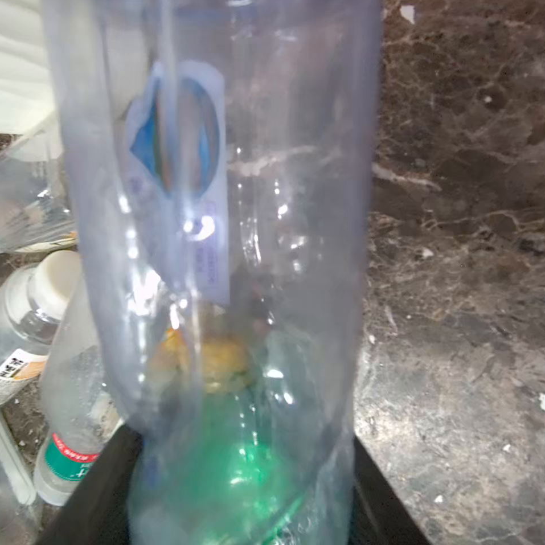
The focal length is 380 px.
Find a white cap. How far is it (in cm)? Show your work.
Position in the image: (57, 275)
Edges: (41, 309), (68, 251)
Size in pixels = sqrt((68 - 41)^2 + (309 - 251)^2) = 64 px
Physical size ≈ 3.6 cm
Depth = focal length * physical size / size in pixels = 380 * 3.6 / 64 = 21.4 cm
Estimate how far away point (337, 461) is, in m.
0.079
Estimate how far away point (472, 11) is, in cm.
15.5
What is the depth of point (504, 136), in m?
0.152
